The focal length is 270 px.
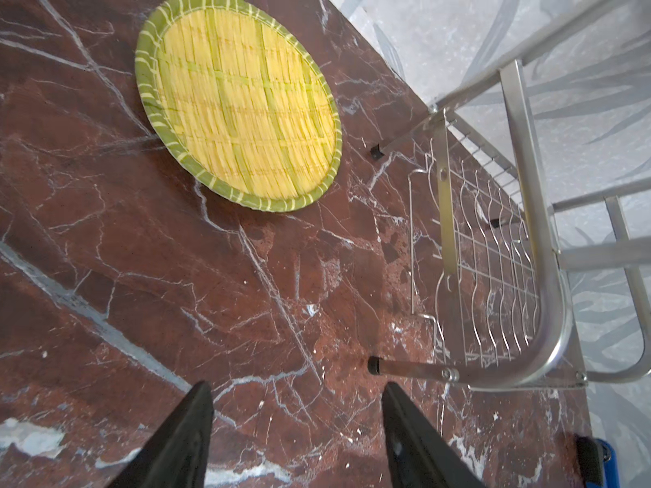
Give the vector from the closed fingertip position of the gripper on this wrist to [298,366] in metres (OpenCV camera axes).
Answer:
(-0.013, 0.043, 0.129)

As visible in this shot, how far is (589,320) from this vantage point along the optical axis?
0.736m

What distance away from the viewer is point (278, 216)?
0.793 feet

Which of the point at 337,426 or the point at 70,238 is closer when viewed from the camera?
the point at 70,238

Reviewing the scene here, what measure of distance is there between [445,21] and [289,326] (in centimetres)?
43.5

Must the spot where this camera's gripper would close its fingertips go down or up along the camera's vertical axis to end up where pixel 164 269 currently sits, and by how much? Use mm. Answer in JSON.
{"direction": "up", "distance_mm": 34}

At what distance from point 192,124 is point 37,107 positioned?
87mm

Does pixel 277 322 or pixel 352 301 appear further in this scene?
pixel 352 301

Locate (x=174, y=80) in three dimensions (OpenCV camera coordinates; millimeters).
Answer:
(-111, -112, 191)

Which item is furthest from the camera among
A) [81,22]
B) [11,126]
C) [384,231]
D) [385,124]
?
[385,124]

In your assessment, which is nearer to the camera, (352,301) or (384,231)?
(352,301)

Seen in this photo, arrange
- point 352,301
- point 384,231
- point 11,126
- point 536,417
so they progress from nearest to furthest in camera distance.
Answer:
point 11,126
point 352,301
point 384,231
point 536,417

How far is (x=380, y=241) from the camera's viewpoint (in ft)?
1.049

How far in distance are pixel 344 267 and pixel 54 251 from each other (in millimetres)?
219

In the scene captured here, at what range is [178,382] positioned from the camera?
16.7 cm

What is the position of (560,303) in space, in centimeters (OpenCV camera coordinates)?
(13.5, 3.3, 17.2)

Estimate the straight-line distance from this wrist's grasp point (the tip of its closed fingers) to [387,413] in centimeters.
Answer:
3.0

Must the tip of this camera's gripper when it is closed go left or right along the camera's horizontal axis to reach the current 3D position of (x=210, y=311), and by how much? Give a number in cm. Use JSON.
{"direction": "left", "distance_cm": 7.3}

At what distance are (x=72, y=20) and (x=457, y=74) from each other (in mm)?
483

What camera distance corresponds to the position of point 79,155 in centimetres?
15.7

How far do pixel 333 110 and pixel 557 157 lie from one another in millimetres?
511

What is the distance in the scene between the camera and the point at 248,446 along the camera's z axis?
0.187 metres

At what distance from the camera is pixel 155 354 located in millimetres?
163

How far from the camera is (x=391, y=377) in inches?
11.31

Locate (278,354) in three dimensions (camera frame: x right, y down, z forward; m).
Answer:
(-0.038, 0.082, 0.214)

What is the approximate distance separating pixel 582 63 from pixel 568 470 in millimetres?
607

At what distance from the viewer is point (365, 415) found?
10.10 inches
